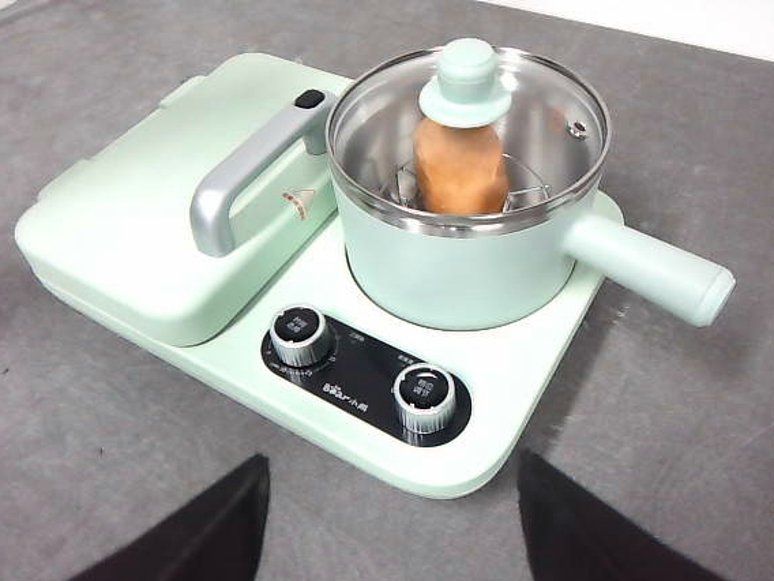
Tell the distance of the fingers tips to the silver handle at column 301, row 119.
From the fingertips, the distance to the silver handle at column 301, row 119 comes to 0.319m.
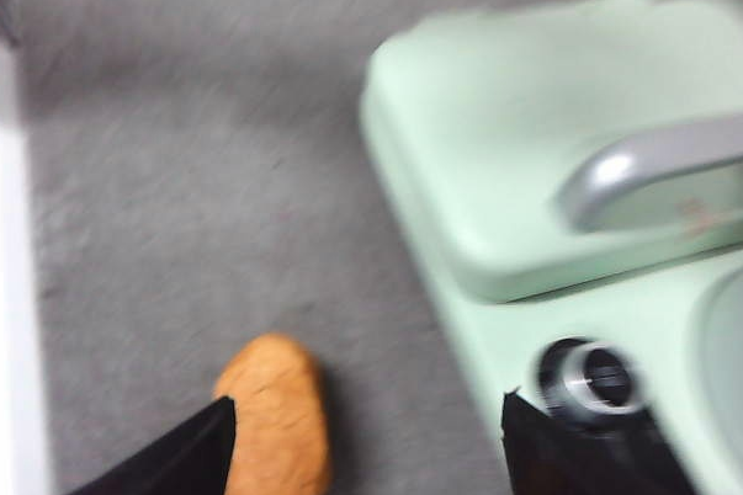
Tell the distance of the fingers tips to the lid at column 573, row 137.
From the fingertips, the distance to the lid at column 573, row 137 comes to 0.213m.
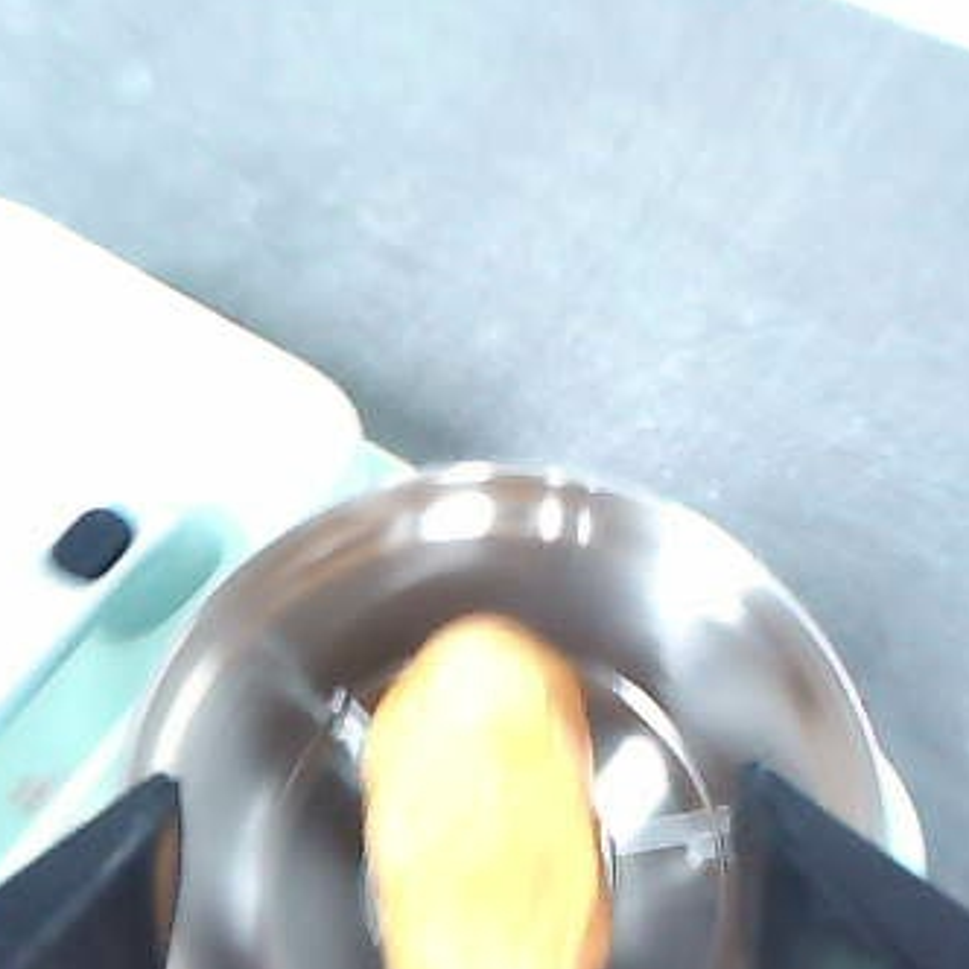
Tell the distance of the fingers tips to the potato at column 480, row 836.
From the fingertips, the distance to the potato at column 480, row 836 comes to 0.145m.
